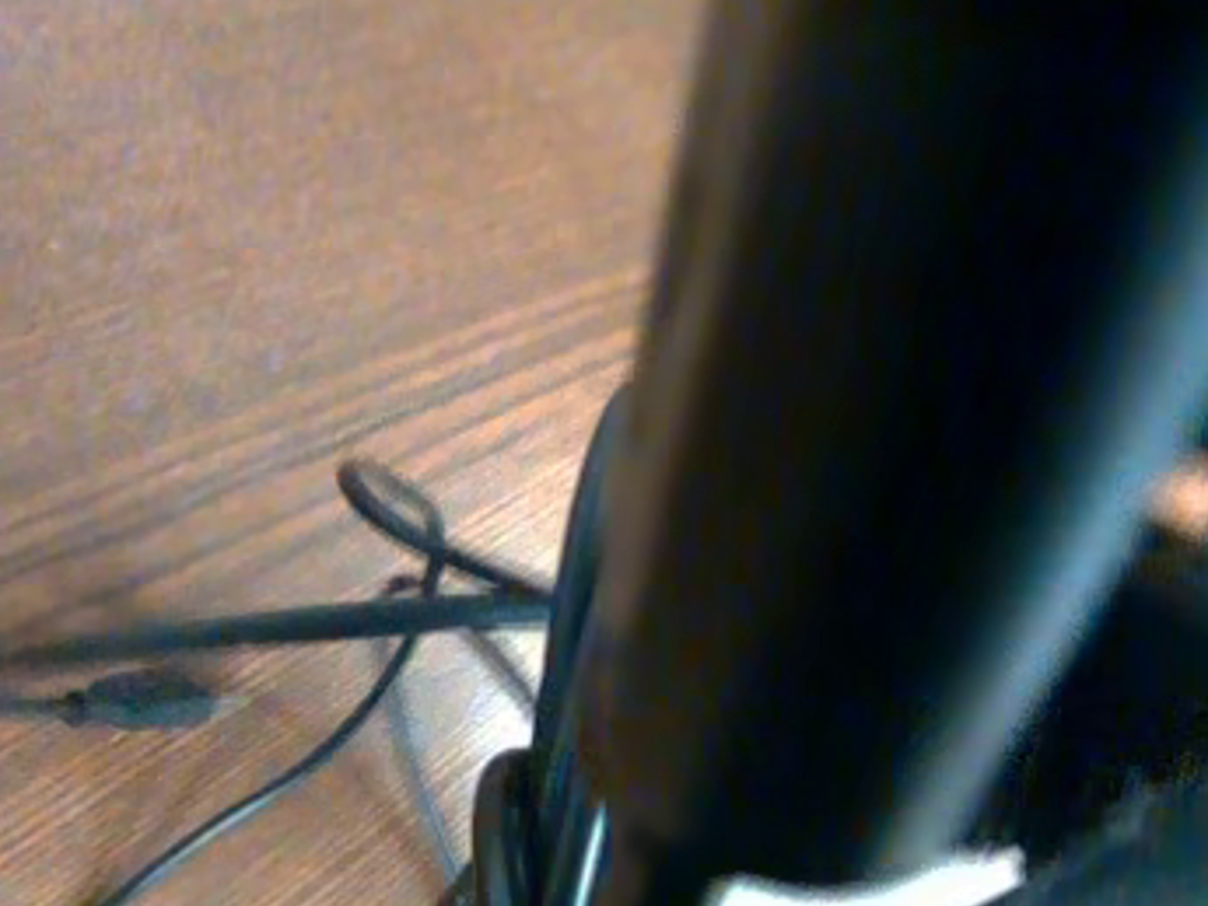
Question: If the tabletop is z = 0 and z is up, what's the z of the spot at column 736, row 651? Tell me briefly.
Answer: It's 8.4 inches up.

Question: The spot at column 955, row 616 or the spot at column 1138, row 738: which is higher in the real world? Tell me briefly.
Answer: The spot at column 955, row 616 is higher.

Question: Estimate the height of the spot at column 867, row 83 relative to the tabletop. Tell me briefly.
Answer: Its height is 9.1 inches.

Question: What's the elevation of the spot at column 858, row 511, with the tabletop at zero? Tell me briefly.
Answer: It's 8.7 inches up.

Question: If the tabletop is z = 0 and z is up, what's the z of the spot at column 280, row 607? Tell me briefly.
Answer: It's 0.0 inches up.

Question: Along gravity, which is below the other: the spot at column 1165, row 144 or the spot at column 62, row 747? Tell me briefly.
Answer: It's the spot at column 62, row 747.

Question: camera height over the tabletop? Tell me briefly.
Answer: The camera is at 9.8 inches.

